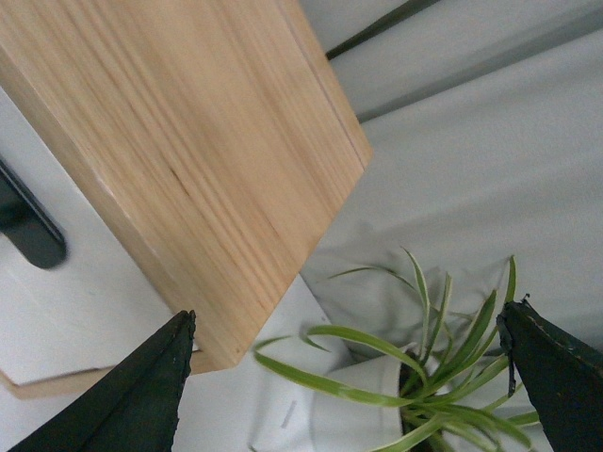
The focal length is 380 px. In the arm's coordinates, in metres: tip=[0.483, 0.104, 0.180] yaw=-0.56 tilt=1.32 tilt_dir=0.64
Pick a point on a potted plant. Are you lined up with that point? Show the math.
Potted plant: at (399, 400)
Going straight down, the gripper lands at: (203, 344)
Offset right in the picture ≈ 0.324 m
Offset up in the picture ≈ 0.038 m (measured in the arm's xy plane; from this camera angle, the point appears below the landing spot)
Picture right, in the arm's axes = (cos(yaw), sin(yaw)) = (cos(-0.56), sin(-0.56)) = (0.847, -0.531)
Picture up, in the arm's axes = (-sin(yaw), cos(yaw)) = (0.531, 0.847)
Move = offset right × picture right + offset up × picture up = 0.324 × (0.847, -0.531) + 0.038 × (0.531, 0.847) = (0.295, -0.140) m
Target = tip + move = (0.483, 0.104) + (0.295, -0.140) = (0.778, -0.036) m
Length of the move = √(0.295² + (-0.140)²) = 0.327 m
Lined up (within 0.02 m)? 0.327 ≥ 0.02, so no
